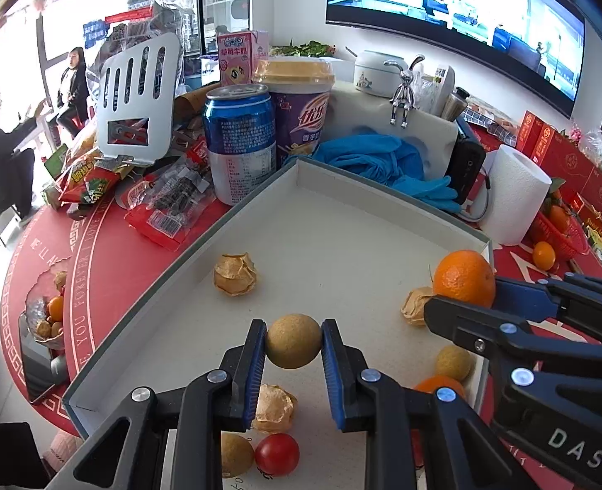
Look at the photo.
The estimated depth of the longan @ <293, 340> from the camera is 9.9 centimeters.
Depth comparison of the point at <379, 233> and the point at <146, 295>: the farther is the point at <379, 233>.
Relative to the camera, the tray @ <381, 196> sits at a depth of 21.4 centimeters.
The camera sees the point at <380, 137> at a depth of 23.0 centimeters.
